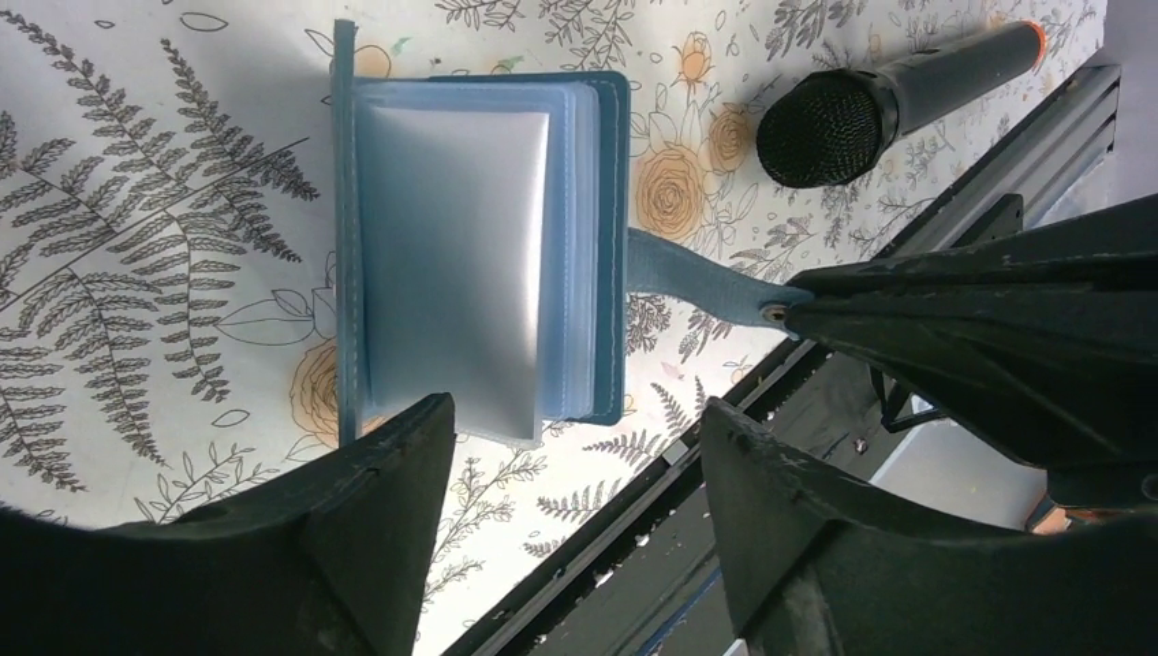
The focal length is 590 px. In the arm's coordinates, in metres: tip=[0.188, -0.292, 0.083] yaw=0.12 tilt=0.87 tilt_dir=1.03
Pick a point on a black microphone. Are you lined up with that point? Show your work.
Black microphone: pixel (833, 123)
Spot straight below the gripper: (537, 390)
Error right in the picture ≈ 0.144 m
Error up in the picture ≈ 0.081 m
Picture right, in the arm's axes = (cos(yaw), sin(yaw)) = (cos(0.12), sin(0.12)) = (0.993, 0.120)
Picture up, in the arm's axes = (-sin(yaw), cos(yaw)) = (-0.120, 0.993)
Move = error right × picture right + error up × picture up = 0.144 × (0.993, 0.120) + 0.081 × (-0.120, 0.993) = (0.133, 0.098) m
Goal = tip + move = (0.188, -0.292) + (0.133, 0.098) = (0.321, -0.194) m
Distance to move = √(0.133² + 0.098²) = 0.165 m
Lined up (within 0.02 m)? 0.165 ≥ 0.02, so no
